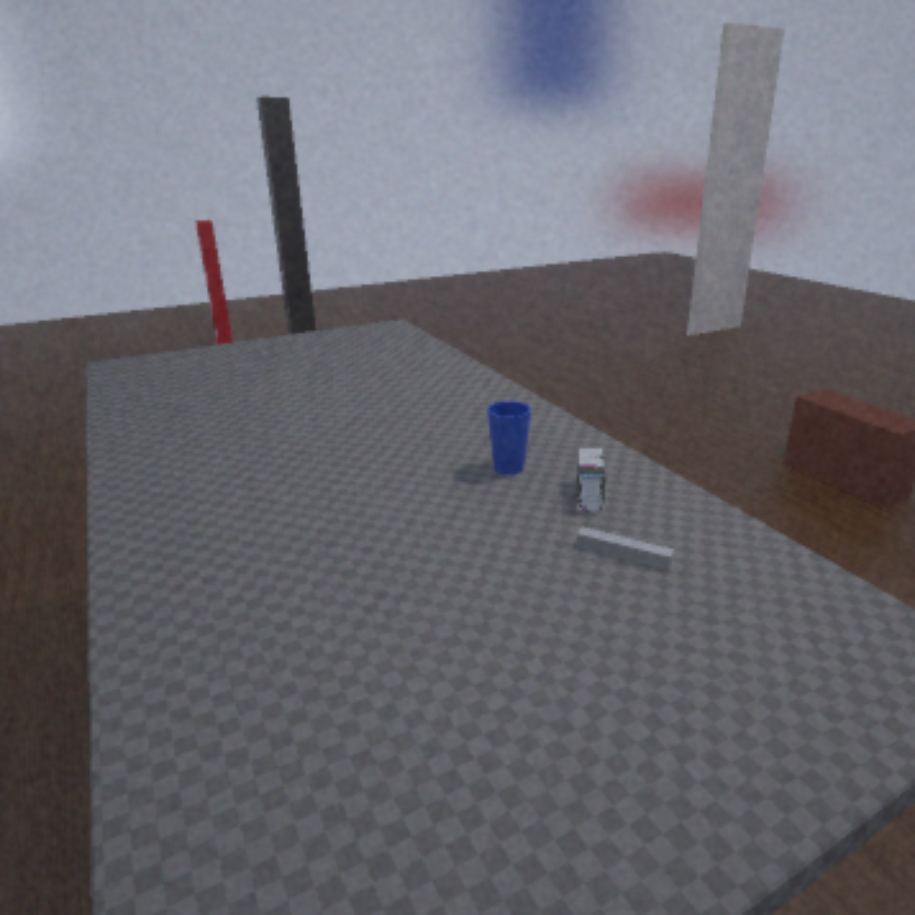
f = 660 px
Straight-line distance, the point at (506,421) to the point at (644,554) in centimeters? ~22.9 cm
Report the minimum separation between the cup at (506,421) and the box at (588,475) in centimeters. ~6.3 cm
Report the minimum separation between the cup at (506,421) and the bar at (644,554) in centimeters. ~15.4 cm
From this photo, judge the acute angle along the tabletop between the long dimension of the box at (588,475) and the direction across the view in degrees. ~82°
